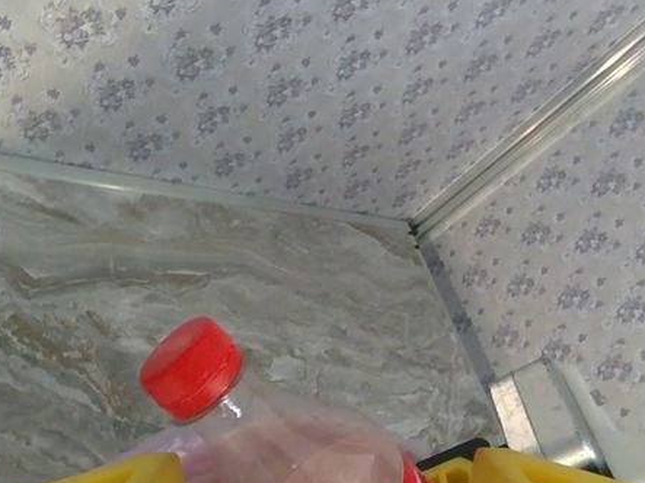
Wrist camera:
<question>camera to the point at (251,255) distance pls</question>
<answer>Around 725 mm.</answer>
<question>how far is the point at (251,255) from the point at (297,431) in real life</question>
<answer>Around 550 mm.</answer>
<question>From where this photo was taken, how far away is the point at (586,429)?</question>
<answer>Around 167 mm.</answer>
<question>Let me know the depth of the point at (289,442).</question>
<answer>Around 181 mm.</answer>
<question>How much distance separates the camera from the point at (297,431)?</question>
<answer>Around 183 mm.</answer>
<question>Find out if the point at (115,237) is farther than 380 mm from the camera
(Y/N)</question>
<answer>Y.</answer>
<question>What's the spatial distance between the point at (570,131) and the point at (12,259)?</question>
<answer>Around 773 mm.</answer>
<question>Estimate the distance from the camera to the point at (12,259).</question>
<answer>Around 529 mm.</answer>
